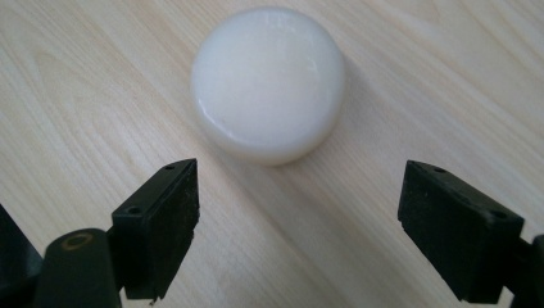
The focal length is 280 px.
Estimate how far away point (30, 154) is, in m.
0.154
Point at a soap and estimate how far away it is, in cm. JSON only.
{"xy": [268, 84], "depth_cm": 10.7}
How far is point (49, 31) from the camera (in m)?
0.158
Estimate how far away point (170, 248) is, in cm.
7.2
